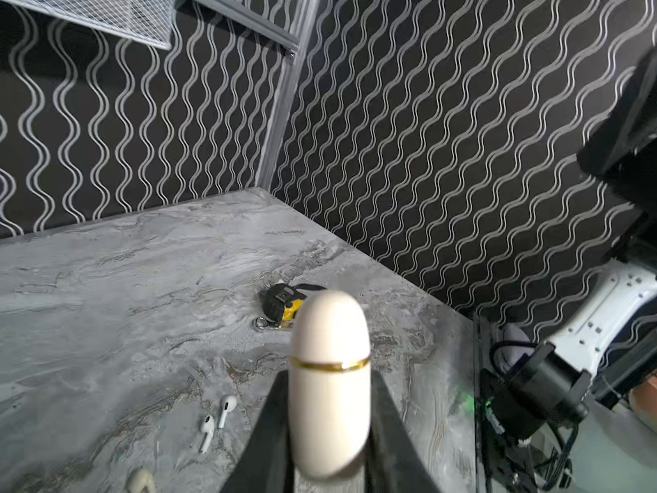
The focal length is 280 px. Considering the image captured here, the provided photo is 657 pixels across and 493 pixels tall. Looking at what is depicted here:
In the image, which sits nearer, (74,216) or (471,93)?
(74,216)

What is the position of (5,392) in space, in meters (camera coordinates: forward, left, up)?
(0.281, 0.313, -0.133)

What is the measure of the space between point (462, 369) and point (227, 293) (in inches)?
18.34

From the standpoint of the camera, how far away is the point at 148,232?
0.53m

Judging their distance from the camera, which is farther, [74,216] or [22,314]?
[74,216]

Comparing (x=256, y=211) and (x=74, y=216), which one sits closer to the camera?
(x=74, y=216)

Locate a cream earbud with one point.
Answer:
(141, 480)

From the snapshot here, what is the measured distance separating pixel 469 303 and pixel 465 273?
0.08 meters

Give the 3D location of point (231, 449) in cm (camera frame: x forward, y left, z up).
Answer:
(31.2, 10.5, -20.4)

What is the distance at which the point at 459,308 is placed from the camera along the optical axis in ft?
2.51

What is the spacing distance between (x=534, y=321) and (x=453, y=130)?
0.48m

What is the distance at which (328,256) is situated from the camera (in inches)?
27.61

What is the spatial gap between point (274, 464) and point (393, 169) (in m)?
0.73

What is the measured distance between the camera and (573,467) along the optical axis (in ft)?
1.47

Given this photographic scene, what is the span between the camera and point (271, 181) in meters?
0.93

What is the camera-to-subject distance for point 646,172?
165mm

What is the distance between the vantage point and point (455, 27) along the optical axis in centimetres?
57.0

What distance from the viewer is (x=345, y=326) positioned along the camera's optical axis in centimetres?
7.1
